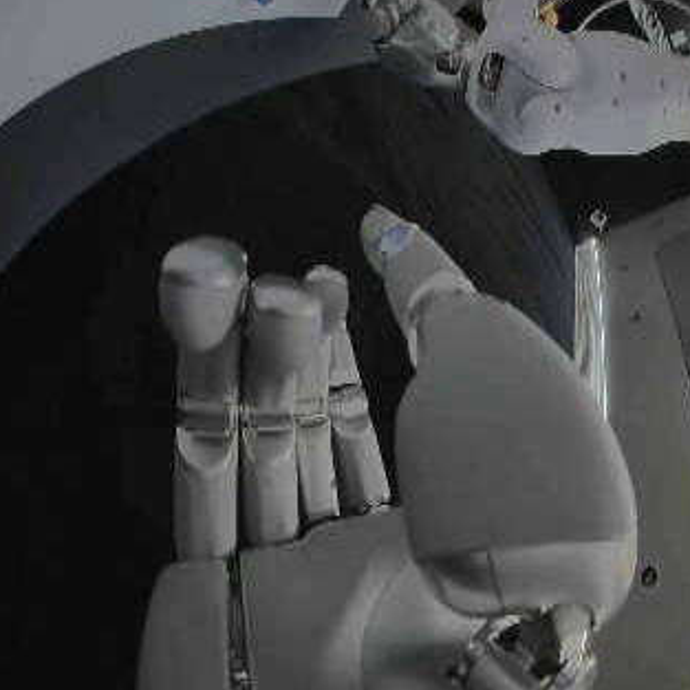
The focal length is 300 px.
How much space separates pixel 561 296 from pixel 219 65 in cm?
223.8

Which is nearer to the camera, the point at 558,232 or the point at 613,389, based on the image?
the point at 613,389

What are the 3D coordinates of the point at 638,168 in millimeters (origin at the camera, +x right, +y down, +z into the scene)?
(2316, -1166, 1454)

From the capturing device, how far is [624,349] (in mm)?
1285

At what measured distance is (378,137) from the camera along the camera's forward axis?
0.883 m

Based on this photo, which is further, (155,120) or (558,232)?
(558,232)

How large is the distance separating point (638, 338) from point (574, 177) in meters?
1.410

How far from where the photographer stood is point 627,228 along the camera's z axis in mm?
1710

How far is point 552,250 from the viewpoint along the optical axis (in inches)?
69.07

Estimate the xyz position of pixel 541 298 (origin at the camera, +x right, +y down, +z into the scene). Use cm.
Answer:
(115.7, -22.2, 150.0)

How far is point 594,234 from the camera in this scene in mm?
2072

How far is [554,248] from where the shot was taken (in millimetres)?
1805

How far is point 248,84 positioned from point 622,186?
2889mm

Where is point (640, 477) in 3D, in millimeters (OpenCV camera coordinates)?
(1351, 517, 882)

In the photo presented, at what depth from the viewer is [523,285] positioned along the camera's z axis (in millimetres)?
1375

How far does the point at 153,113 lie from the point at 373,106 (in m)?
0.862

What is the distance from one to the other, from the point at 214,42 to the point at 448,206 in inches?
40.29

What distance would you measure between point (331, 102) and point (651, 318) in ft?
6.593

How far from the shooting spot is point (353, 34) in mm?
365

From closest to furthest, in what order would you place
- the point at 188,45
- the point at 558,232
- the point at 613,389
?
the point at 188,45
the point at 613,389
the point at 558,232

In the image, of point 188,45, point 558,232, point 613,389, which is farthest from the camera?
point 558,232

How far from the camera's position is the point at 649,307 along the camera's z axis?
4.027 ft
